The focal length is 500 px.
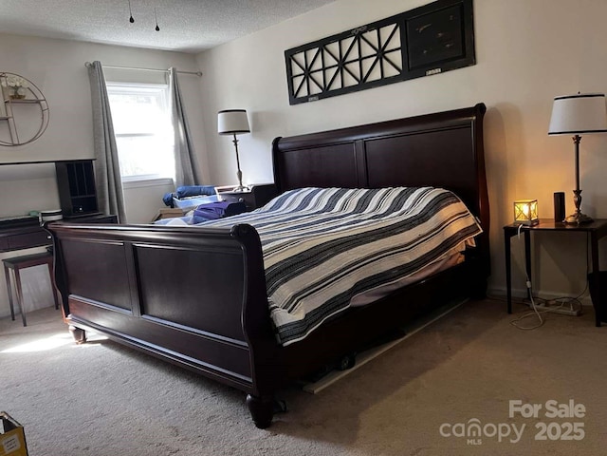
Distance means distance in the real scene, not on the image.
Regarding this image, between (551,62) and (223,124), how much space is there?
283 centimetres

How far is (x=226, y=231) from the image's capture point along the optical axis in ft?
6.66

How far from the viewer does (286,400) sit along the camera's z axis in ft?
7.55

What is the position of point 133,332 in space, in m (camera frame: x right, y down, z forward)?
(-0.95, 0.59, 2.82)

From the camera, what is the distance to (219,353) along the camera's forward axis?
2.24 meters

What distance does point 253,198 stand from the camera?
4.52 meters

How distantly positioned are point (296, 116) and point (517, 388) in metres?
3.13

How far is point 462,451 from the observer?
1.80 meters

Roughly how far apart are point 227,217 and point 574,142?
2.56m

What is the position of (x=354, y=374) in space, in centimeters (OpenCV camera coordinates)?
(25, 72, 249)

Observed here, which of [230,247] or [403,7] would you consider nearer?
[230,247]

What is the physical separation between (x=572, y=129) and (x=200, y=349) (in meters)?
2.30

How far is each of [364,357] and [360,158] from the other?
5.96 feet

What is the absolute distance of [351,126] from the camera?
416 cm

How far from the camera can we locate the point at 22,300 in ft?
12.9

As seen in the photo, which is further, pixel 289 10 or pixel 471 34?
pixel 289 10

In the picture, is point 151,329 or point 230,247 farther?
point 151,329

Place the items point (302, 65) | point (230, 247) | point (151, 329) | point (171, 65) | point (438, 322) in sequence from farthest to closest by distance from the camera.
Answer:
1. point (171, 65)
2. point (302, 65)
3. point (438, 322)
4. point (151, 329)
5. point (230, 247)

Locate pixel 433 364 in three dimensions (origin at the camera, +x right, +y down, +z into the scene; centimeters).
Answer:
(66, 69, 254)

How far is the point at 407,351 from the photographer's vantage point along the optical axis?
2.72 m

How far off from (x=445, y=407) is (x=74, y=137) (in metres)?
4.02

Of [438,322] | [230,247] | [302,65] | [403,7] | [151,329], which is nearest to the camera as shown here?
[230,247]

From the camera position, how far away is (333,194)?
3852 millimetres
